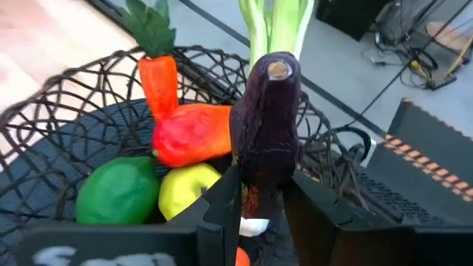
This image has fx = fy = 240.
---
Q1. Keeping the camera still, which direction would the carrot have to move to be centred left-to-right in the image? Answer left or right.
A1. right

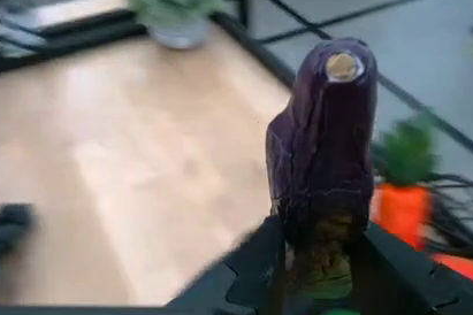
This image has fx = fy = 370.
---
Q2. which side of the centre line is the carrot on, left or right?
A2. right

